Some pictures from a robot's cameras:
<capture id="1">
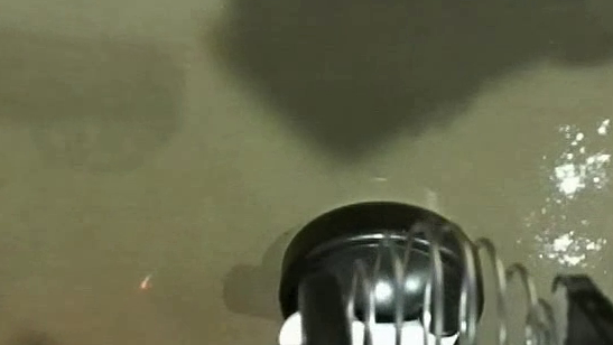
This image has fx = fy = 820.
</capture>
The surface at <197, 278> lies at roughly 39.8 cm from the camera.
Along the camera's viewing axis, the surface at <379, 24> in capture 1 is 31.3 cm out.
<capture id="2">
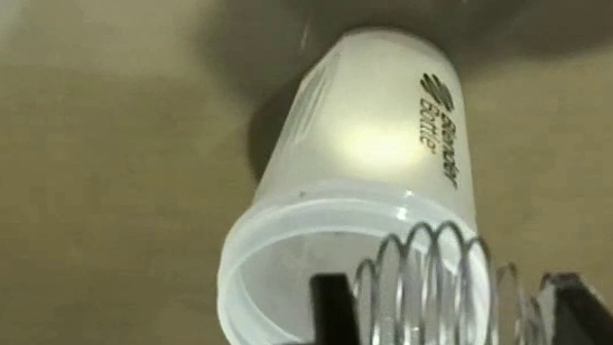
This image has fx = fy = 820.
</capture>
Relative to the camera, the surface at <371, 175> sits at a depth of 25.8 cm.
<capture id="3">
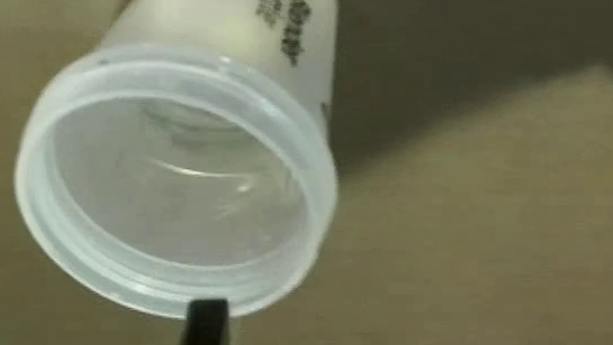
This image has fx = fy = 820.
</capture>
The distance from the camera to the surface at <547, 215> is 38.5 cm.
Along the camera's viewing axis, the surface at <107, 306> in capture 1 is 41.3 cm out.
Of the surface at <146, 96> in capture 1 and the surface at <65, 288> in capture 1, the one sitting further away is the surface at <65, 288> in capture 1.
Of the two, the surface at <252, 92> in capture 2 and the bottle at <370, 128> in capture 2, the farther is the surface at <252, 92> in capture 2.
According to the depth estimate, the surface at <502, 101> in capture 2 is 35.9 cm from the camera.
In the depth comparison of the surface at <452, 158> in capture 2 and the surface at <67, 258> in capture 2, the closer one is the surface at <452, 158> in capture 2.
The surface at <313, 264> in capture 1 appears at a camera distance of 37.0 cm.
